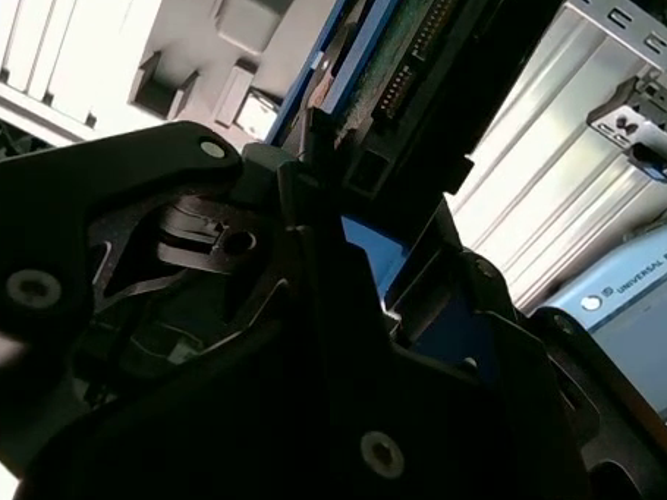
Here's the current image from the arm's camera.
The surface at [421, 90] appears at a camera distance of 5 inches.
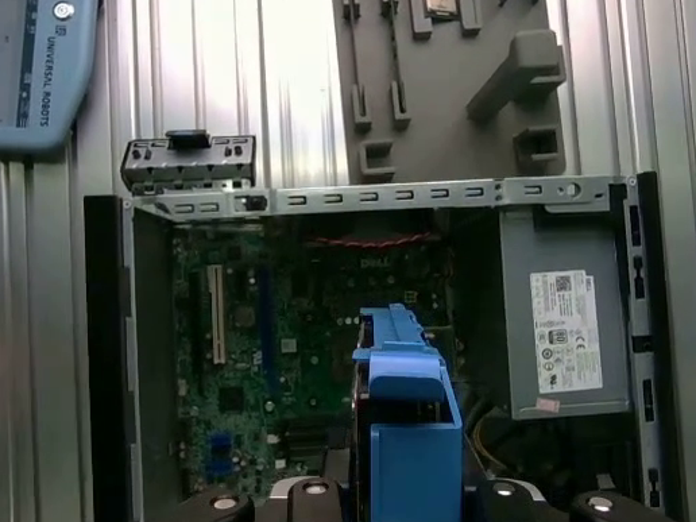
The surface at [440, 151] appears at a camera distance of 19 inches.
